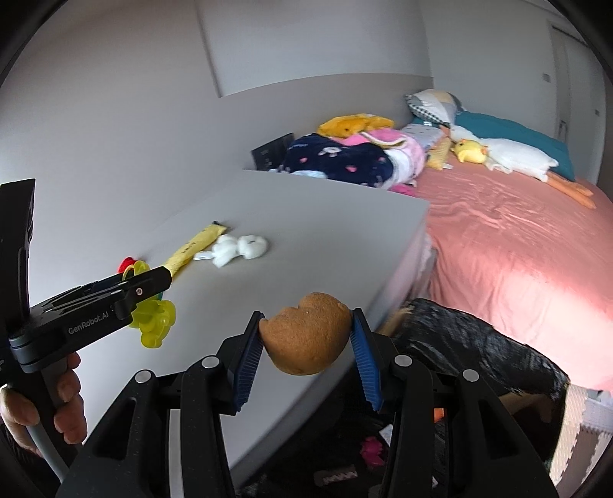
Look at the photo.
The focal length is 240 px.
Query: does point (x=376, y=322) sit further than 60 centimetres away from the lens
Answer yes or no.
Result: No
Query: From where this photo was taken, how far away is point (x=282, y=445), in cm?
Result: 19.4 centimetres
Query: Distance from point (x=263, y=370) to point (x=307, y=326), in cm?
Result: 12.1 centimetres
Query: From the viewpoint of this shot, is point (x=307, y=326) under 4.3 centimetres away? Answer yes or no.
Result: No
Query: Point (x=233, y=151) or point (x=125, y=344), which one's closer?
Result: Point (x=125, y=344)
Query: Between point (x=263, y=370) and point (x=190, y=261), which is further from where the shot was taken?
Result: Point (x=190, y=261)
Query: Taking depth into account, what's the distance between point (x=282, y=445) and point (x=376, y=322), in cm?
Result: 18.5 centimetres
